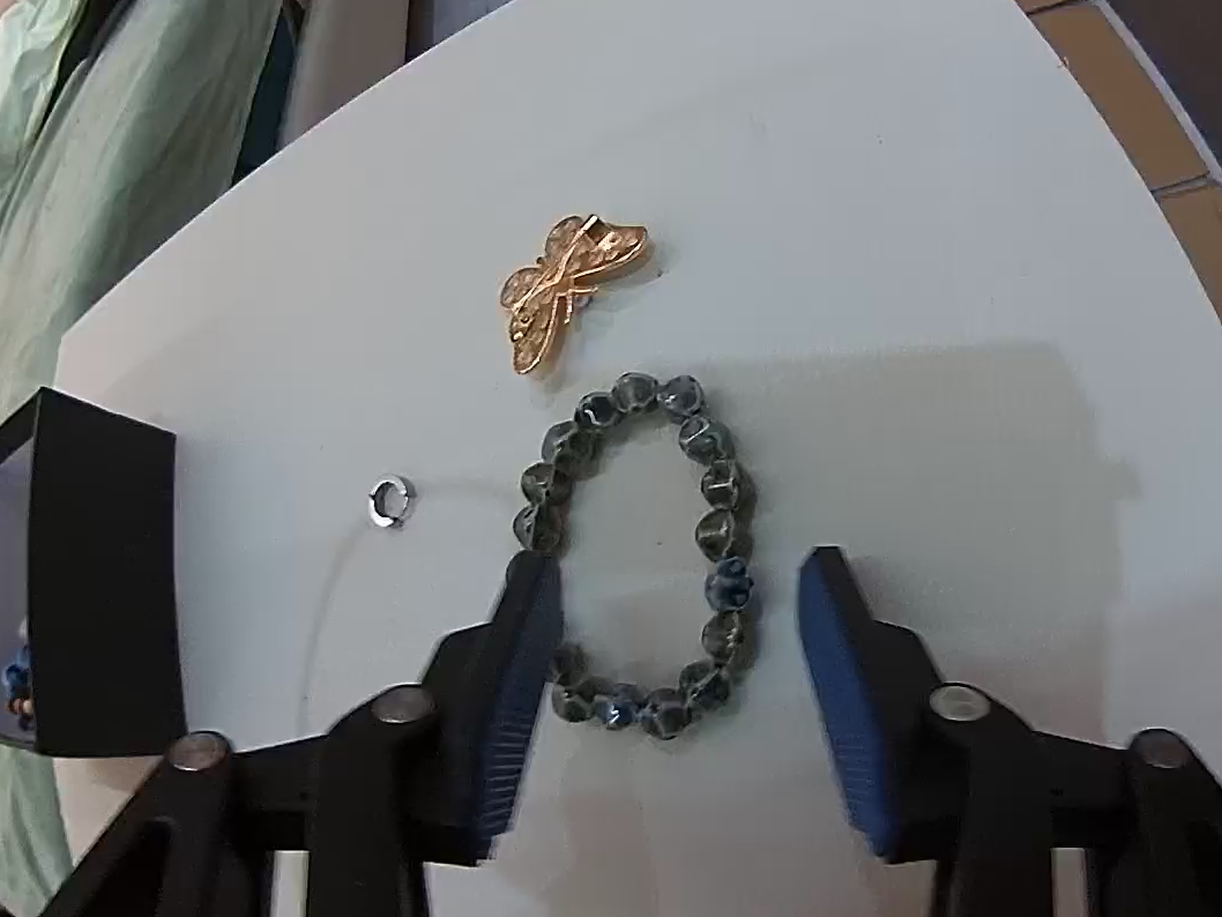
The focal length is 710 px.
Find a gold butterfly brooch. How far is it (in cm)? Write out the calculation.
Location: (573, 289)
Edge pixels: (510, 344), (616, 224)
Apparent span = √((616 - 510)² + (344 - 224)²) = 160 px
Physical span ≈ 3.6 cm
Distance = focal length · physical span / apparent span = 710 · 3.6 / 160 = 16.0 cm
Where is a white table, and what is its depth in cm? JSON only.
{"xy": [894, 173], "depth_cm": 13.7}
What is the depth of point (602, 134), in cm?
17.0
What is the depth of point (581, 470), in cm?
14.6
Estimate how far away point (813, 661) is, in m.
0.10
